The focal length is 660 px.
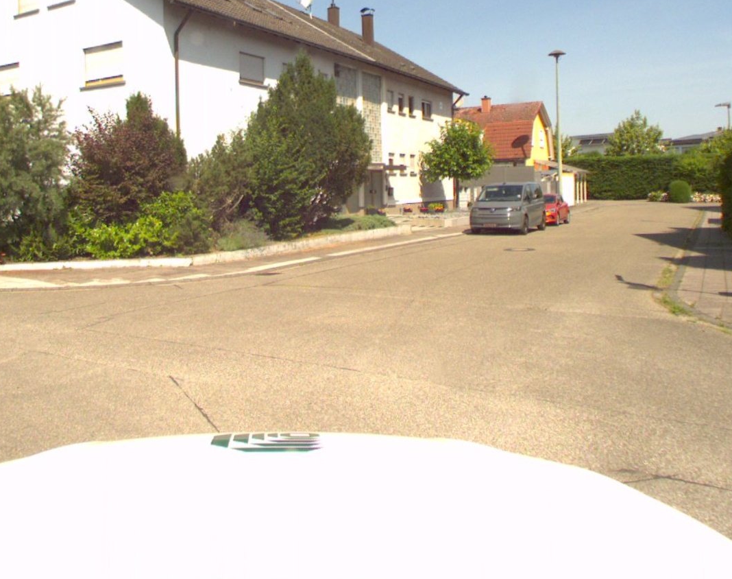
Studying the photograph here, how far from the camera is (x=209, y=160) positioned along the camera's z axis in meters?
15.7

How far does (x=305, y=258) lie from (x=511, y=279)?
18.3ft

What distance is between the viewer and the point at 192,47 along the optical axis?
17395 mm

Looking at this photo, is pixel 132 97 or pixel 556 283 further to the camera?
pixel 132 97

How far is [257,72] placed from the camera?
67.2ft

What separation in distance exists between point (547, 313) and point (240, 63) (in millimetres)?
14275

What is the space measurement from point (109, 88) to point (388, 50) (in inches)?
911

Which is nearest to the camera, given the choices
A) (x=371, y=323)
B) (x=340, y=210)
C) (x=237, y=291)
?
(x=371, y=323)

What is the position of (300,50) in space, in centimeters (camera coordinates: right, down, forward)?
(-234, -829, 2254)

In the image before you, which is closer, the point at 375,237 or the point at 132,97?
the point at 132,97

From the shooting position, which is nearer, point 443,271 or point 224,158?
point 443,271

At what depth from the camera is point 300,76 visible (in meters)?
19.1

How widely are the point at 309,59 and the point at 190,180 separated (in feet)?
34.8

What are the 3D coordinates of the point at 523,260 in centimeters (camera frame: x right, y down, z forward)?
(331, -69, 1535)

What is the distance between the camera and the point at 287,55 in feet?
71.6

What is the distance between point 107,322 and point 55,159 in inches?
266

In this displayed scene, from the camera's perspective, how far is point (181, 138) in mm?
15983

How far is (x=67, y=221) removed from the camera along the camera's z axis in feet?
43.4

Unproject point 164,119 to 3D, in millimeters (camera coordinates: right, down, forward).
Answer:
(-4845, -3961, 14982)

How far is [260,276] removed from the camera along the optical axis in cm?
1242

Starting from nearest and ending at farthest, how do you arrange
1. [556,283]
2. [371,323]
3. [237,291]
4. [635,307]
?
[371,323] → [635,307] → [237,291] → [556,283]

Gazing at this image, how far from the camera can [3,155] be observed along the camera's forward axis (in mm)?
12064

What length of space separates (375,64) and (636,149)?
58531 mm
